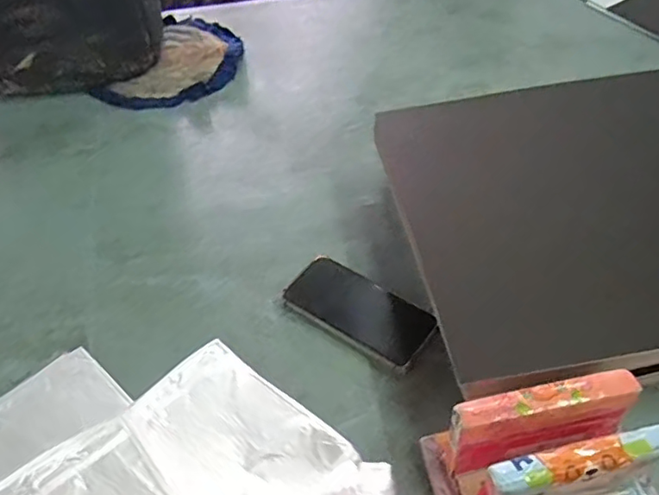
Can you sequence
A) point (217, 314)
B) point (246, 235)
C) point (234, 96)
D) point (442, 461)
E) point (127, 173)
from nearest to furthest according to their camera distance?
point (442, 461) < point (217, 314) < point (246, 235) < point (127, 173) < point (234, 96)

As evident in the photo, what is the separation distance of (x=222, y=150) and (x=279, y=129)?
0.091 meters

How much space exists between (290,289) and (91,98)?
50.7cm

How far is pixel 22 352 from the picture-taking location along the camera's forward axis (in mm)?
636

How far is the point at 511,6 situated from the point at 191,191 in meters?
0.672

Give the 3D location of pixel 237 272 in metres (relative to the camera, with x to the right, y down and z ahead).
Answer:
(-0.106, 0.032, 0.685)

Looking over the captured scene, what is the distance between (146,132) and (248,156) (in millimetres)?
163

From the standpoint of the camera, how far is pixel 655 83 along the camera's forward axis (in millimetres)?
764

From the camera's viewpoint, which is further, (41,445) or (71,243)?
(71,243)

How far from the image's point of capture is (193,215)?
2.470ft

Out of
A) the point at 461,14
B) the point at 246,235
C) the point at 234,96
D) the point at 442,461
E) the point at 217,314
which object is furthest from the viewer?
the point at 461,14

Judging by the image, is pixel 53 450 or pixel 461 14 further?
pixel 461 14

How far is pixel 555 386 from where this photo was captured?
17.58 inches

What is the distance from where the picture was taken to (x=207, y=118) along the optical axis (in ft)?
2.971

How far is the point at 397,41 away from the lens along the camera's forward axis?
1022 mm

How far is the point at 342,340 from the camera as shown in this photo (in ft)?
2.035

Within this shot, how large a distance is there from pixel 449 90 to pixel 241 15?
16.93 inches

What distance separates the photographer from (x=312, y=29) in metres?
1.054

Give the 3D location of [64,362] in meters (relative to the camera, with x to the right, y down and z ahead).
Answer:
(-0.278, 0.123, 0.619)

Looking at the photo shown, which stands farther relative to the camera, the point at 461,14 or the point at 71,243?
the point at 461,14

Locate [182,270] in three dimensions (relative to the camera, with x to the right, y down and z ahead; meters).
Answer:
(-0.170, 0.030, 0.692)

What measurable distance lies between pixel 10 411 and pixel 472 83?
735 mm

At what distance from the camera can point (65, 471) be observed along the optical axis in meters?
0.506
